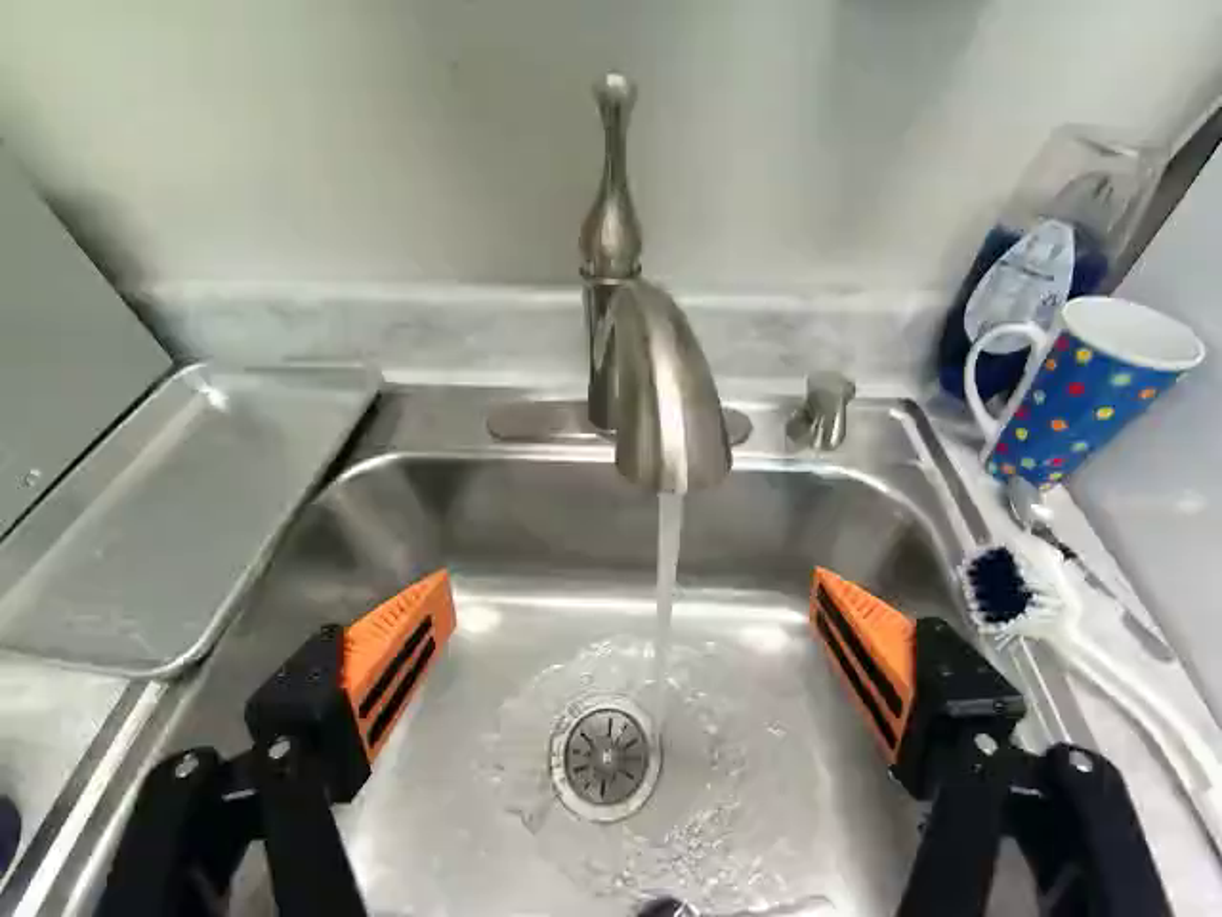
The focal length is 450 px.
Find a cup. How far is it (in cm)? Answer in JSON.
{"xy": [1110, 354], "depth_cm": 29.5}
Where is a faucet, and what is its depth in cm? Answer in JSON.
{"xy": [652, 392], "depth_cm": 19.2}
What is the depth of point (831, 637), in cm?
16.4
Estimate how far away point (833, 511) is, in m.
0.433
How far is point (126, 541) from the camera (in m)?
0.369
